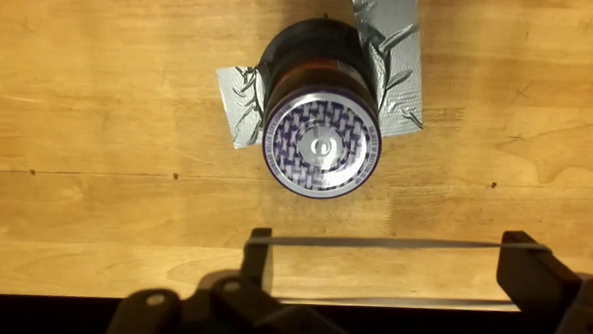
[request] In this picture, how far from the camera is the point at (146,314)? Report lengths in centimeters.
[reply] 10.1
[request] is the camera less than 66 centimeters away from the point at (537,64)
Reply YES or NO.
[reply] YES.
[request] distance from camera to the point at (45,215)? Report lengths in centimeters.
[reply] 42.8
